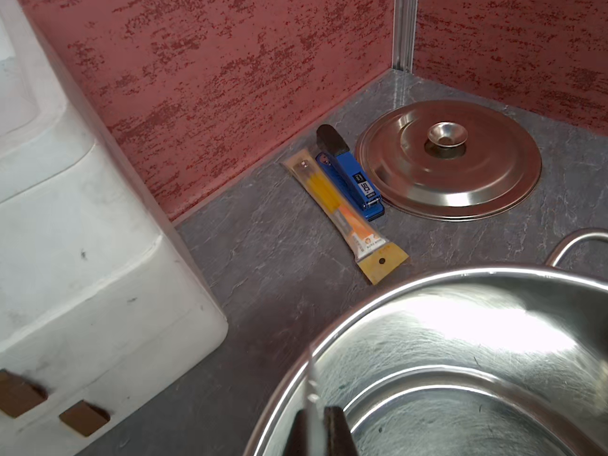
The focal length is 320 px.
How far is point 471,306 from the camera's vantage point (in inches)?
7.54

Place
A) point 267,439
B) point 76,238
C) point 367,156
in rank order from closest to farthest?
point 267,439 → point 76,238 → point 367,156

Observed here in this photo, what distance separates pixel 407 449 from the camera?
261 mm

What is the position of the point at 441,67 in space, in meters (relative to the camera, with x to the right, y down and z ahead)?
(0.291, -0.313, 0.669)

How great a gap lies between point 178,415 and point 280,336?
120 millimetres

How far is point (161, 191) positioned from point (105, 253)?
28.0cm

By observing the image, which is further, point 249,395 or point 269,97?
point 269,97

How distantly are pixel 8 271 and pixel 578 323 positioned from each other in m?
0.333

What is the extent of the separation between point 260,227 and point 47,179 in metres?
0.282

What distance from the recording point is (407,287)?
0.174m

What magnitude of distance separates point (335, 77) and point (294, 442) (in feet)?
2.080

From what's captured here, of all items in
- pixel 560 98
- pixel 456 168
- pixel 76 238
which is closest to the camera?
pixel 76 238

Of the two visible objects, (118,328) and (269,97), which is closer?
(118,328)

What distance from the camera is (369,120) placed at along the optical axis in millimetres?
572

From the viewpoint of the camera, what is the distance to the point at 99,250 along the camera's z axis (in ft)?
0.719

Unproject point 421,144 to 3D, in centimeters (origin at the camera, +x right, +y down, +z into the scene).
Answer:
(17.9, -11.7, 48.0)

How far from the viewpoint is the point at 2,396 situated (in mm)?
221

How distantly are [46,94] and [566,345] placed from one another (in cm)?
33.8

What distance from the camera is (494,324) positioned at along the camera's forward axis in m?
0.200

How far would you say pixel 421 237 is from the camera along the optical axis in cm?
39.8

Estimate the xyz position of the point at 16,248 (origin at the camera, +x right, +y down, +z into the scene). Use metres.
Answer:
(-0.162, 0.011, 0.189)

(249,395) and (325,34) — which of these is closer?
(249,395)

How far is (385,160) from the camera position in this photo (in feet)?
1.576
